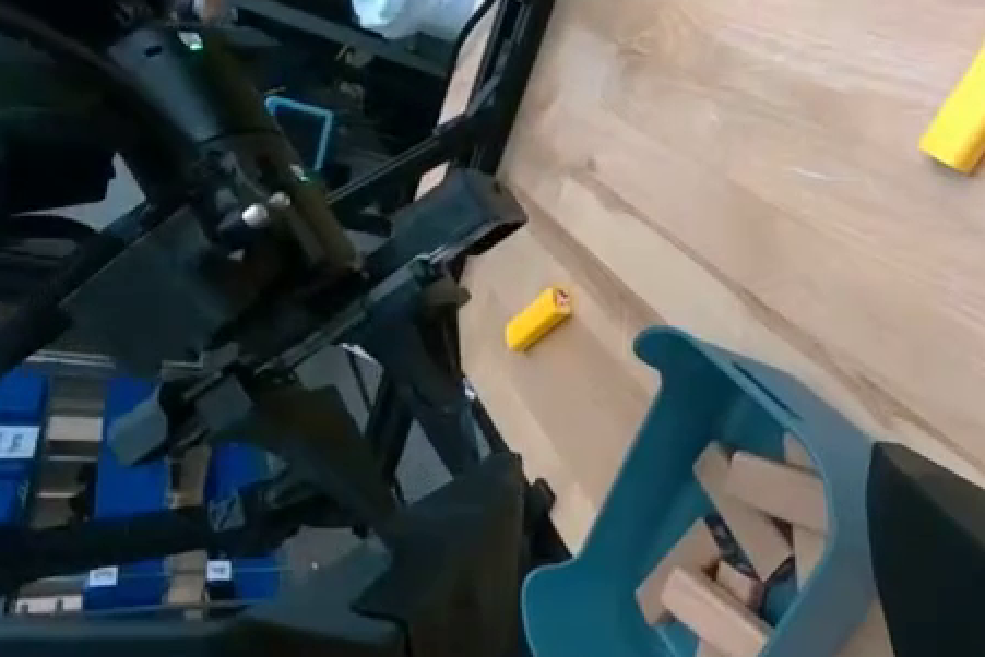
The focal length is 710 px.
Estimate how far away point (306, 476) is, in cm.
27.2
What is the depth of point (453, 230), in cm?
23.7
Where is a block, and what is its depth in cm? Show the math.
Pixel: (758, 535)
Opposite edges: (703, 453), (780, 567)
Size in pixels = √((780 - 703)² + (567 - 453)²) = 138 px
Physical size ≈ 7.1 cm
Distance = focal length · physical size / size in pixels = 710 · 7.1 / 138 = 36.5 cm
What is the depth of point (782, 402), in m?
0.288
